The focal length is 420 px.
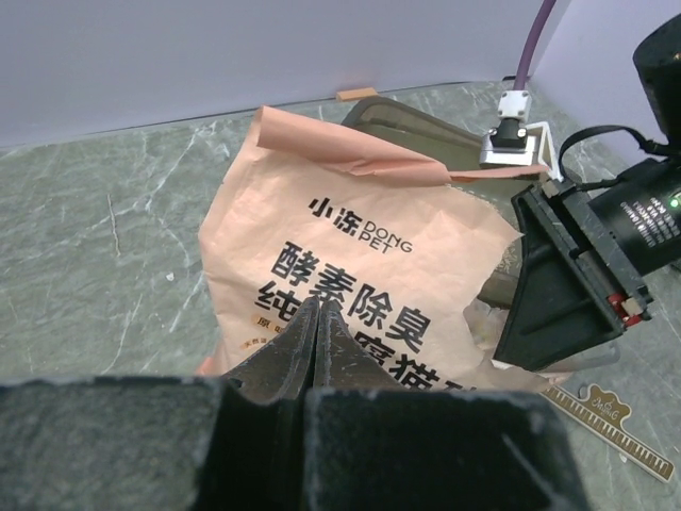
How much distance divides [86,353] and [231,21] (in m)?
0.469

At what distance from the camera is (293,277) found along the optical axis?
224 millimetres

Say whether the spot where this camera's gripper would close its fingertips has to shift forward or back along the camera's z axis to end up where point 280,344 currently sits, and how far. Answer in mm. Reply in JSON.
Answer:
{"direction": "back", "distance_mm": 50}

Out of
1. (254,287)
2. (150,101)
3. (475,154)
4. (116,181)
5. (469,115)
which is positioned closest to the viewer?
(254,287)

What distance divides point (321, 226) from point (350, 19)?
55.9 cm

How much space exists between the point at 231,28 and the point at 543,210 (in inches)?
20.67

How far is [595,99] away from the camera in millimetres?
797

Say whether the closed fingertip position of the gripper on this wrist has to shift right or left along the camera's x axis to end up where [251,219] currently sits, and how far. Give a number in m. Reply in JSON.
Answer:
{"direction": "left", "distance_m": 0.041}

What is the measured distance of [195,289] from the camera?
0.457 metres

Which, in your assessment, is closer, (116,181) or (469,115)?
(116,181)

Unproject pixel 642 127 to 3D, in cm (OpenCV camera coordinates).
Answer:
(54.0, -23.4, 73.4)

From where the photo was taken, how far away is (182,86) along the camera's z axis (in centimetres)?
61.8

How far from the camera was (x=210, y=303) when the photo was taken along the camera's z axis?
1.470ft

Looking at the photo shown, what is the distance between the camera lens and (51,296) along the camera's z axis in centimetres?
42.7

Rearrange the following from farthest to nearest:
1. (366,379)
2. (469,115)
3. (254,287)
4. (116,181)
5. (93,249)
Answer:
(469,115) → (116,181) → (93,249) → (254,287) → (366,379)

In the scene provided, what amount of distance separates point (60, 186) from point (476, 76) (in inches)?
30.61

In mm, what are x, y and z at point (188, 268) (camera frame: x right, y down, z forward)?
(-170, 12, 472)

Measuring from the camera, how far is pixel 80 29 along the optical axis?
0.505m

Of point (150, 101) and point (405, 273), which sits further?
point (150, 101)

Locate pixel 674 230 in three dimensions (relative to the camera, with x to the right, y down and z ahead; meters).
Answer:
(0.187, -0.015, 0.230)

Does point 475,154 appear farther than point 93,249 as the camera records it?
Yes

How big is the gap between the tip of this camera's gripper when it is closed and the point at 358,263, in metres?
0.082

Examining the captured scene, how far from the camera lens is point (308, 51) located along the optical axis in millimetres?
666

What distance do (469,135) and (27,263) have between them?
21.66 inches

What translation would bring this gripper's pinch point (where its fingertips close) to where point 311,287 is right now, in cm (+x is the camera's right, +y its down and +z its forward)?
(-0.9, -0.2, 7.5)

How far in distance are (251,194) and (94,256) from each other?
0.331 meters

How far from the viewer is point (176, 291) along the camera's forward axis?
452 mm
